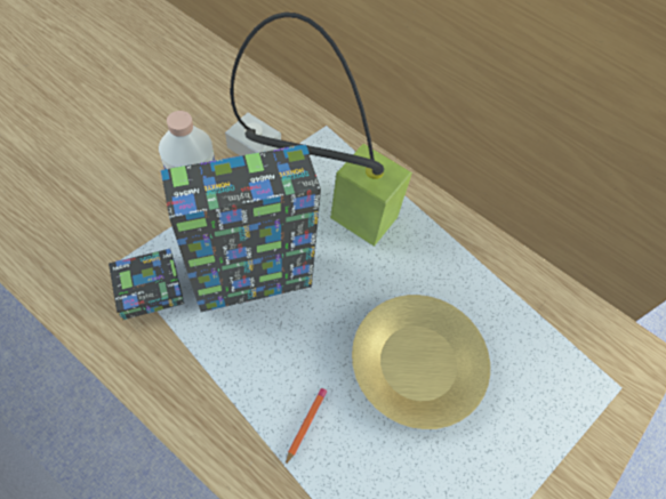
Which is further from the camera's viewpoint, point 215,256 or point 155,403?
point 155,403

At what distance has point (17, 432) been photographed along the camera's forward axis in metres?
1.406

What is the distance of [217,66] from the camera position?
967 mm

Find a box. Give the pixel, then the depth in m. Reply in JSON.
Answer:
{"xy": [246, 224], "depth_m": 0.591}

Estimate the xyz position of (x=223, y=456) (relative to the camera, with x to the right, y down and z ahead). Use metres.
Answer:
(-0.128, 0.242, 0.659)

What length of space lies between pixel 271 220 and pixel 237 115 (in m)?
0.265

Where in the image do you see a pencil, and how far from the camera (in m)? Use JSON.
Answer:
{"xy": [305, 425], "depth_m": 0.674}

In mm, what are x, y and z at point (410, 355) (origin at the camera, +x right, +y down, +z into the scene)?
(100, 137, 731)

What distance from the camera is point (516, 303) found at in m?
0.785

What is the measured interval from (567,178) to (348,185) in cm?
51.9

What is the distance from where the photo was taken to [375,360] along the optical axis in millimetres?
722

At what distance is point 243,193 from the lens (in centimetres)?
56.4

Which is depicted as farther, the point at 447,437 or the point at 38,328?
the point at 38,328

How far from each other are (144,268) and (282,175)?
0.884 ft

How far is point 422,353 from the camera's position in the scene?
73.4 centimetres

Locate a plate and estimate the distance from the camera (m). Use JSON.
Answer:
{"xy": [420, 362], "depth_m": 0.728}

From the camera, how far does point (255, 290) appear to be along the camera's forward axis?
2.403 ft

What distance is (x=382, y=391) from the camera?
69.9 cm

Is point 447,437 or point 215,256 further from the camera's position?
point 447,437

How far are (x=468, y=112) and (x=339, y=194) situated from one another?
0.461 m
